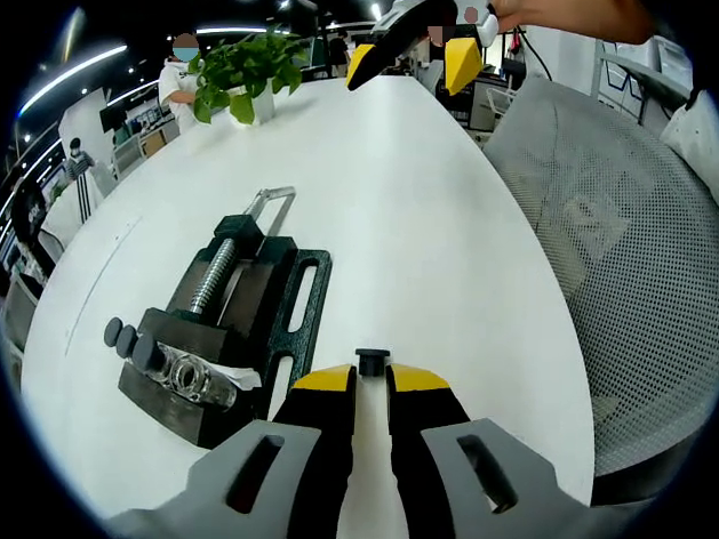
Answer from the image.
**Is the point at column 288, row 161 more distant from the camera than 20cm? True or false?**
true

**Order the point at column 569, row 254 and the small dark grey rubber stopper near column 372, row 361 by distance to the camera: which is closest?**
The small dark grey rubber stopper near column 372, row 361, it seems.

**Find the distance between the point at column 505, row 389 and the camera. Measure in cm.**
10.7cm.

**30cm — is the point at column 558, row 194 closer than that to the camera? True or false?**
true

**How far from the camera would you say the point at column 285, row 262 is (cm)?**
It's roughly 16.2cm from the lens.

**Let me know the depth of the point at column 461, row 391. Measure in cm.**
Its depth is about 11.2cm.

